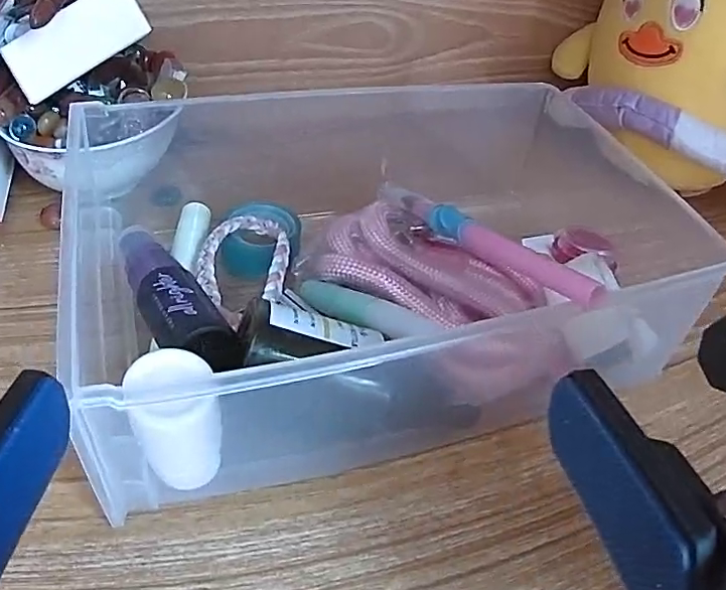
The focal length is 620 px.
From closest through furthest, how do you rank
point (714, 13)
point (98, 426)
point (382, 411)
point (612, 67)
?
point (98, 426), point (382, 411), point (714, 13), point (612, 67)

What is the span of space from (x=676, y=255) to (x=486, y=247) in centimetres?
10.1

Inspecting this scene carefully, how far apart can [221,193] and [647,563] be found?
10.59 inches

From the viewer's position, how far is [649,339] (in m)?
0.24

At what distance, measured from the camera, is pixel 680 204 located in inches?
9.96

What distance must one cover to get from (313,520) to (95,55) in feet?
0.76

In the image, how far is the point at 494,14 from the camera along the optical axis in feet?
1.32

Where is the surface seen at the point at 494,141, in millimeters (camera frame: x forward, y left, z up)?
(338, -76, 85)

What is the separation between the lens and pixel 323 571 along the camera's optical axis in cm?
19.7

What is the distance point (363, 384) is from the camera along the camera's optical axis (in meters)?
0.18

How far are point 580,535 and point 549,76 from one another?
1.188ft

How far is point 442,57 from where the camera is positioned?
0.41m

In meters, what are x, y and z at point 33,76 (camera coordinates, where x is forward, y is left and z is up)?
(0.256, 0.159, 0.103)

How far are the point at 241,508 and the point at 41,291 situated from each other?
0.14 meters

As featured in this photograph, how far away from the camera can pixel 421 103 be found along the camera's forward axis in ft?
0.99

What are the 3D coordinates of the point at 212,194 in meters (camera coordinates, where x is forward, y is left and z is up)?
(0.300, 0.075, 0.049)

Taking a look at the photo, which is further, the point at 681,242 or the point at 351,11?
the point at 351,11

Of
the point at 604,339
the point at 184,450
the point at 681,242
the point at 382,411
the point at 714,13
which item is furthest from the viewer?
the point at 714,13

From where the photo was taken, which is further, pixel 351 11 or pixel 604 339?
pixel 351 11

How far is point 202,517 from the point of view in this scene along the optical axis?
204 millimetres

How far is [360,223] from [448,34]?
0.20m

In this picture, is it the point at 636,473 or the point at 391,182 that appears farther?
the point at 391,182

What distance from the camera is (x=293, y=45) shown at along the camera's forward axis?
1.221 ft
